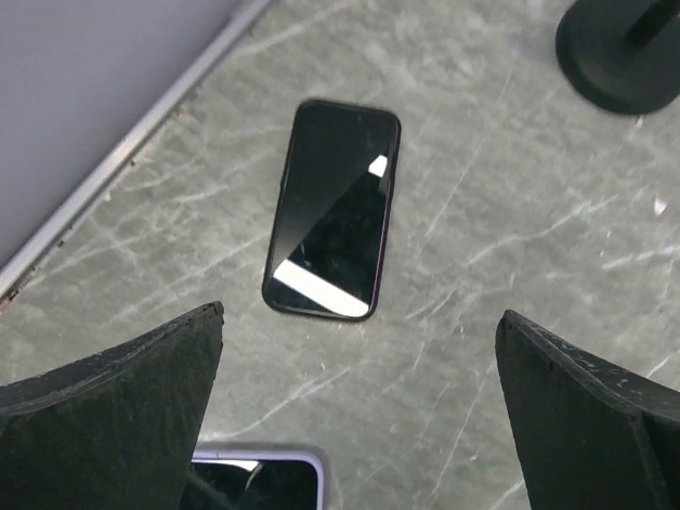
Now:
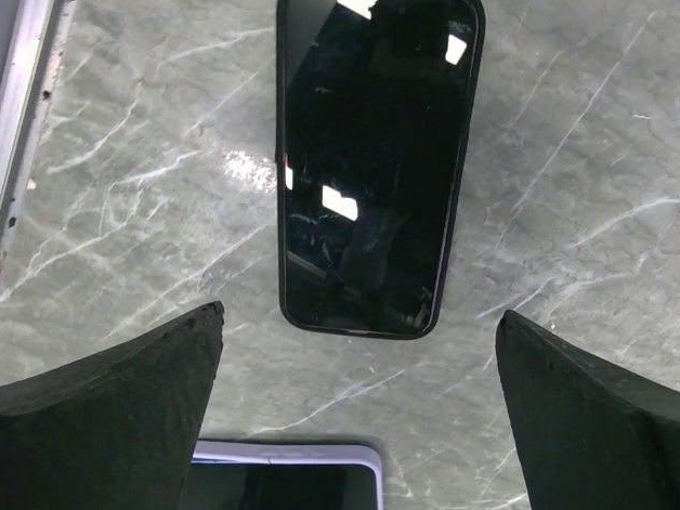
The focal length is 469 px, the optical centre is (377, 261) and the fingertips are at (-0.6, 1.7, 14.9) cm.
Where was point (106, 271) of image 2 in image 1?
[132, 264]
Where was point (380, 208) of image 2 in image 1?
[341, 227]
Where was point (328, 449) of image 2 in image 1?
[275, 461]
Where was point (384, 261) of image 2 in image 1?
[341, 258]
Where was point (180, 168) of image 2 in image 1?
[214, 195]
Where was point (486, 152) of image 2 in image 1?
[405, 200]
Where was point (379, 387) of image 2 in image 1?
[327, 385]
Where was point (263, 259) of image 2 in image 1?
[254, 261]
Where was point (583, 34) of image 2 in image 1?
[451, 145]
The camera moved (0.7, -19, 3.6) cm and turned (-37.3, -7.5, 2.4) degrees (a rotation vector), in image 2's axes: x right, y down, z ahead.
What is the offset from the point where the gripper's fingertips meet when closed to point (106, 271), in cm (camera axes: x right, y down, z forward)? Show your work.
Same point in image 1: (132, 264)
Lens distortion: small
With the camera's turn undone = (132, 264) rotated by (37.3, 7.5, -2.4) degrees = (154, -67)
Shift in y = -67 − 271 = -338 px
Pixels from centre = -67 − 261 = -328 px
Depth = (focal length × move down − pixels from centre × move ahead) / shift = (469 × (-19) − (-328) × 3.6) / (-338) = (-8911 − (-1180.8)) / (-338) = -7730.2 / (-338) = 22.9 cm
Right of the camera ≈ -13.4 cm
Down from the camera ≈ 0.5 cm
Offset = (right, down, depth) − fingertips = (-13.4, 0.5, 22.9) − (-0.6, 1.7, 14.9) = (-12.8, -1.2, 8.0) cm
Between the fingers? no
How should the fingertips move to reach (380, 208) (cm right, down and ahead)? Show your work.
Same point in image 1: (341, 227)
Lens distortion: small
With the camera's turn undone = (341, 227) rotated by (37.3, 7.5, -2.4) degrees = (393, -152)
Shift in y = -152 − 208 = -360 px
Pixels from centre = -152 − 261 = -413 px
Depth = (focal length × move down − pixels from centre × move ahead) / shift = (469 × (-19) − (-413) × 3.6) / (-360) = (-8911 − (-1486.8)) / (-360) = -7424.2 / (-360) = 20.6 cm
Right of the camera = (x − centre x) × depth / focal length = (380 − 377) × 20.6 / 469 = 0.1 cm
Down from the camera = (y − centre y) × depth / focal length = (208 − 261) × 20.6 / 469 = -2.3 cm
Offset = (right, down, depth) − fingertips = (0.1, -2.3, 20.6) − (-0.6, 1.7, 14.9) = (0.7, -4.0, 5.7) cm
Between the fingers? no
